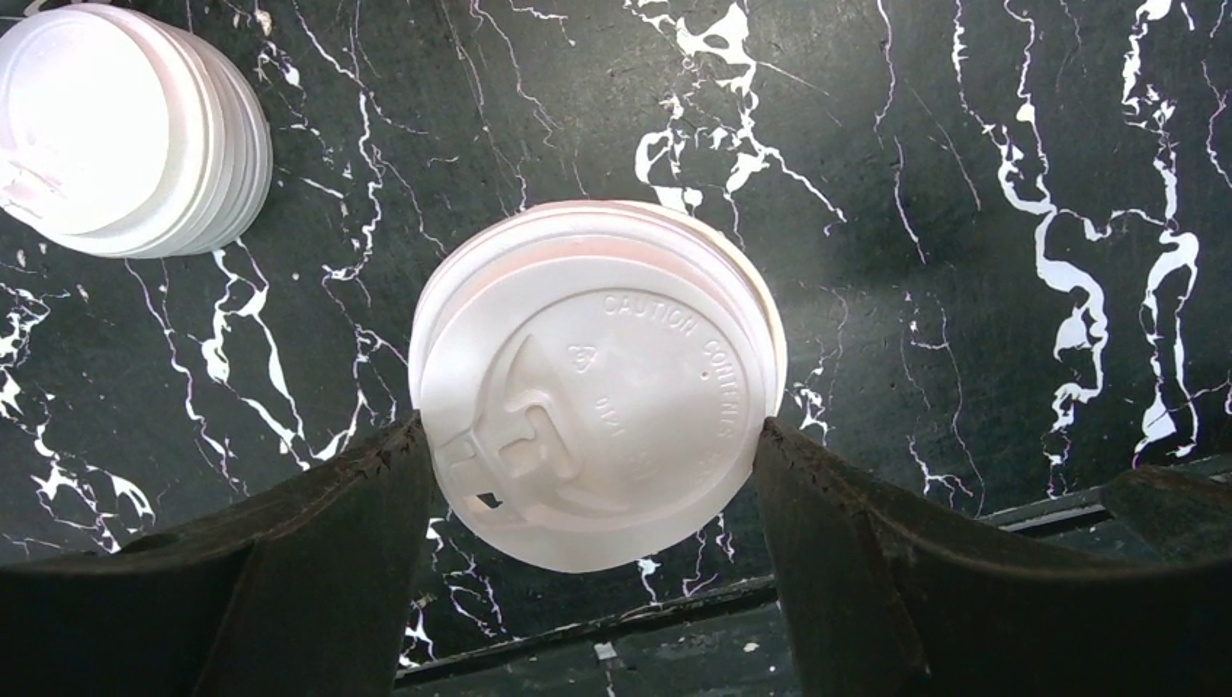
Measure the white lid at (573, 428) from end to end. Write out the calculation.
Actual size ≈ 7.5 cm
Edges: (497, 546), (674, 273)
Size in the image = √((674 - 497)² + (546 - 273)²) = 325 px
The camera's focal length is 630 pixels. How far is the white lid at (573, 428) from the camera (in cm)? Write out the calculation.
Distance = focal length × actual size / size in the image = 630 × 7.5 / 325 = 14.5 cm
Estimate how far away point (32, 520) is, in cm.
31.2
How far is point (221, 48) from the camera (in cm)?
24.9
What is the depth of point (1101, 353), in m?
0.27
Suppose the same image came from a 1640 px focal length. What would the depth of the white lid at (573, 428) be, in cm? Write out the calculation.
Distance = focal length × actual size / size in the image = 1640 × 7.5 / 325 = 37.8 cm
